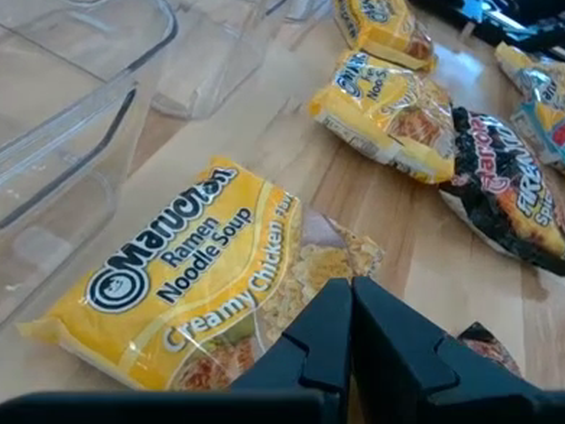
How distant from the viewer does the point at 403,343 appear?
0.232 ft

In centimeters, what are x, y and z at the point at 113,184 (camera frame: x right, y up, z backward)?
(-9.2, 1.5, -26.1)

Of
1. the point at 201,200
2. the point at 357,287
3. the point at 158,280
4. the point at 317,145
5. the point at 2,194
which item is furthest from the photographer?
the point at 317,145

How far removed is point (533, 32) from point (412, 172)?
0.50 m

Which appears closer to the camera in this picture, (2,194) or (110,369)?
(2,194)

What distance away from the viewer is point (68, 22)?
1.138 feet

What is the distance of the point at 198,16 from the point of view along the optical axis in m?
0.28

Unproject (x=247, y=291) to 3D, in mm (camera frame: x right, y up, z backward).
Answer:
(-15, -35, -205)

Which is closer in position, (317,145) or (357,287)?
(357,287)

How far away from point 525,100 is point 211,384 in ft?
1.48

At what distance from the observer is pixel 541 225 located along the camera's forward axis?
32.8 cm

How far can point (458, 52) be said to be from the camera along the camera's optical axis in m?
0.60

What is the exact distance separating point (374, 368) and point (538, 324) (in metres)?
0.28

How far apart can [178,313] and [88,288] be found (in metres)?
0.04

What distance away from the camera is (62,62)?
315 mm

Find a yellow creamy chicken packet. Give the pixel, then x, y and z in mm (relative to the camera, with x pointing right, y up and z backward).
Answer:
(191, 278), at (-38, -28, -200)

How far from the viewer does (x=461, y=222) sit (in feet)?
1.16

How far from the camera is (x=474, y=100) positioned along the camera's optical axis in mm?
517
